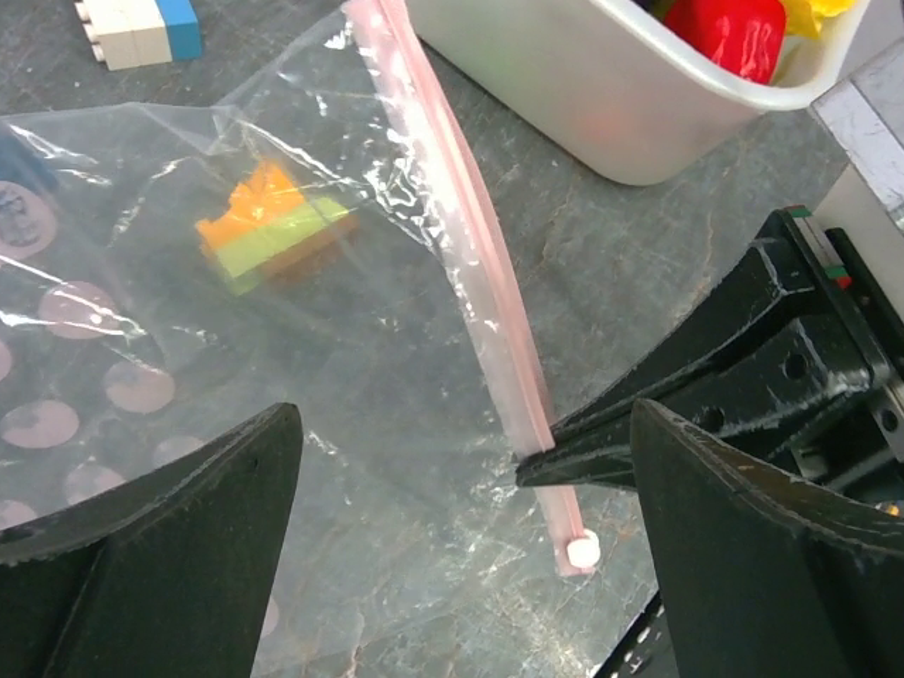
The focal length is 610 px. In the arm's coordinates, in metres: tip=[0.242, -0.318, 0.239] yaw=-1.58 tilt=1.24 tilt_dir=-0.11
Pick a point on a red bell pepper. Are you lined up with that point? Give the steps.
Red bell pepper: pixel (733, 28)
Spot straight below the gripper: (353, 500)
Error right in the picture ≈ 0.198 m
Error up in the picture ≈ 0.274 m
Picture right, in the arm's axes = (cos(yaw), sin(yaw)) = (cos(-1.58), sin(-1.58)) = (-0.009, -1.000)
Picture up, in the arm's axes = (-sin(yaw), cos(yaw)) = (1.000, -0.009)
Move = error right × picture right + error up × picture up = 0.198 × (-0.009, -1.000) + 0.274 × (1.000, -0.009) = (0.272, -0.200) m
Target = tip + move = (0.242, -0.318) + (0.272, -0.200) = (0.514, -0.518) m
Distance to move = √(0.272² + (-0.200)²) = 0.338 m
Lined up (within 0.02 m)? 0.338 ≥ 0.02, so no
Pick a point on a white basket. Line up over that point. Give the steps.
White basket: pixel (584, 64)
Spot straight below the gripper: (353, 500)
Error right in the picture ≈ 0.112 m
Error up in the picture ≈ 0.252 m
Picture right, in the arm's axes = (cos(yaw), sin(yaw)) = (cos(-1.58), sin(-1.58)) = (-0.009, -1.000)
Picture up, in the arm's axes = (-sin(yaw), cos(yaw)) = (1.000, -0.009)
Move = error right × picture right + error up × picture up = 0.112 × (-0.009, -1.000) + 0.252 × (1.000, -0.009) = (0.251, -0.114) m
Target = tip + move = (0.242, -0.318) + (0.251, -0.114) = (0.493, -0.432) m
Distance to move = √(0.251² + (-0.114)²) = 0.276 m
Already lined up (within 0.02 m)? 0.276 ≥ 0.02, so no
